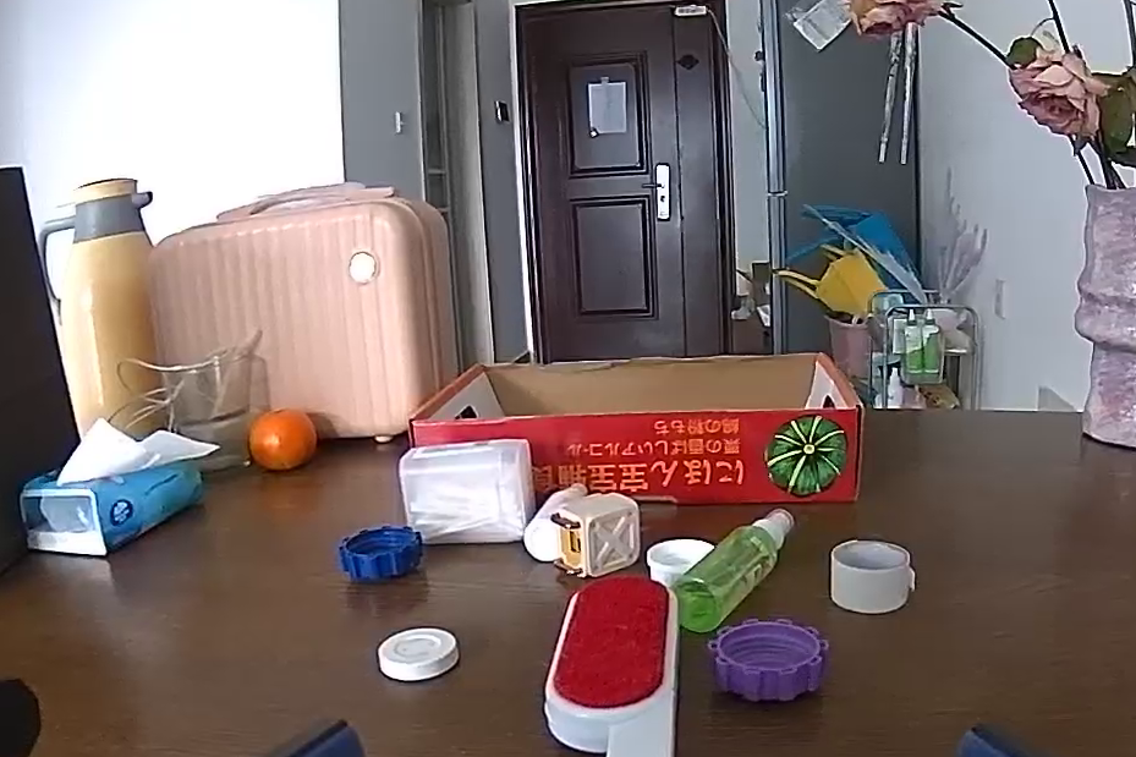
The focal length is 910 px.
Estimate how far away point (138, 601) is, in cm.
53.0
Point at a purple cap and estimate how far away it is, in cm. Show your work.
Location: (766, 660)
Edges: (712, 662), (826, 658)
Span in the image = sqrt((826 - 712)**2 + (662 - 658)**2) = 114 px
Real span ~ 5.1 cm
Depth = focal length * real span / span in the image = 910 * 5.1 / 114 = 40.7 cm
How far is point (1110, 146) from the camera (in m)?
0.667
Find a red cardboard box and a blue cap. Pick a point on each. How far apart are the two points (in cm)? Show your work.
Red cardboard box: pixel (724, 429), depth ~ 63.1 cm
Blue cap: pixel (378, 550), depth ~ 54.6 cm
Difference across the image ~ 23.3 cm
Depth difference = 63.1 - 54.6 = 8.5 cm
Straight-line distance = sqrt(difference across the image**2 + depth difference**2) = sqrt(23.3**2 + 8.5**2) = 24.8 cm
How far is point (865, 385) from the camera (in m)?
2.695
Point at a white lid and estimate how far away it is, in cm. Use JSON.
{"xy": [412, 656], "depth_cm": 43.7}
